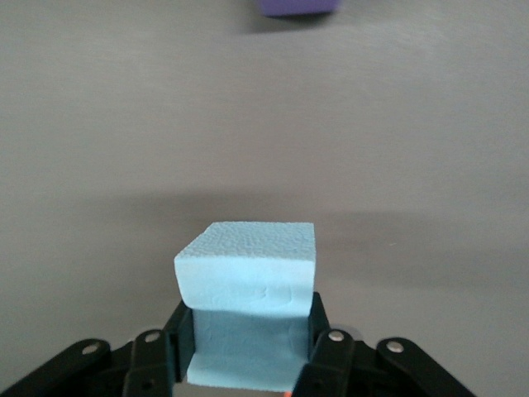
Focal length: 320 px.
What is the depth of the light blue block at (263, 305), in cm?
13.9
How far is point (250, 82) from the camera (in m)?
0.278
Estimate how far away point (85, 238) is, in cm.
33.1
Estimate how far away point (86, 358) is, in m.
0.102
